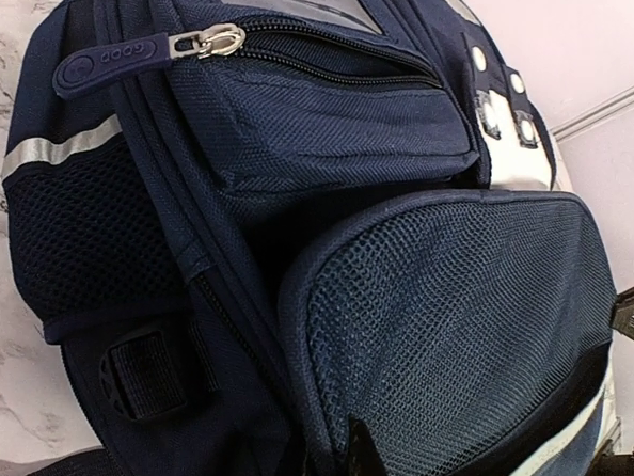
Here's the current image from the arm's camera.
1. Give the depth of the point at (x=619, y=227) relative to the camera. Give it in mm.
Roughly 638 mm.
2. Please report the distance between the lens and the point at (x=444, y=126). Give it in mm.
Roughly 141 mm.
3. is the camera less than 100 mm away from the point at (x=534, y=410)
(Y/N)
N.
4. Can you estimate how far the point at (x=405, y=425) is from the point at (x=522, y=220) (mm)?
Roughly 102 mm.
5. What distance is the point at (x=497, y=85) from the camera at (mm)?
Roughly 196 mm.
6. distance from camera to the point at (x=405, y=425) (mm)?
Roughly 92 mm.
